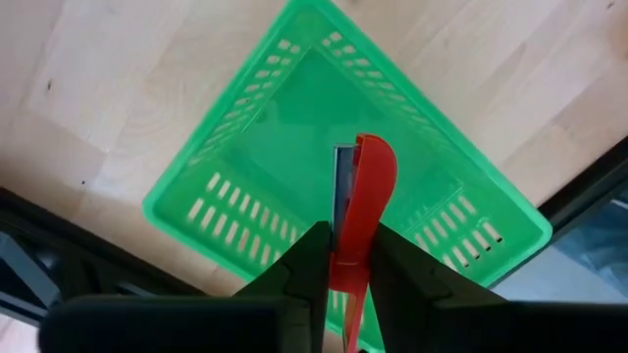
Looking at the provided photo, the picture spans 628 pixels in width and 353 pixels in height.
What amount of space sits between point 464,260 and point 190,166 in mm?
150

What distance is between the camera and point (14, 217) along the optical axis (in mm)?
186

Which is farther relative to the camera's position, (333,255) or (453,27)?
(453,27)

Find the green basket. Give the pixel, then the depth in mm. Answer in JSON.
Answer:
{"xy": [245, 176], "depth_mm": 192}

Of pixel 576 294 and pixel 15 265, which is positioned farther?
pixel 576 294

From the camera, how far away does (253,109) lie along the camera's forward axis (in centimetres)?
17.3

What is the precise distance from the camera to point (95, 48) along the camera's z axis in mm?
160

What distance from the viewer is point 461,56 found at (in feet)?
0.56

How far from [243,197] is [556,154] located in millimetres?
196

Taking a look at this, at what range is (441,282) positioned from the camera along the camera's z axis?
0.06 m

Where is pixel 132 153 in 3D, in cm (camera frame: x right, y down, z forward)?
(-10.8, -1.5, 18.5)

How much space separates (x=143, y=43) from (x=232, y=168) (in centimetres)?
7.8

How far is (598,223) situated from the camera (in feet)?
0.73

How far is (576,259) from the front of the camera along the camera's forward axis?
0.776 ft

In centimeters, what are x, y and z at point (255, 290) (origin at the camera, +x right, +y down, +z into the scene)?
(-1.2, 2.1, 6.1)

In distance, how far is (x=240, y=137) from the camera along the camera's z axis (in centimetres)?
18.2

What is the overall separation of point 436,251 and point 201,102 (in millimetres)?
162

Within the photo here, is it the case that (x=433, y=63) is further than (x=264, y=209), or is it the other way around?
(x=264, y=209)

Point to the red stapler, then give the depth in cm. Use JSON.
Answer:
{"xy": [362, 212], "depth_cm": 9.0}
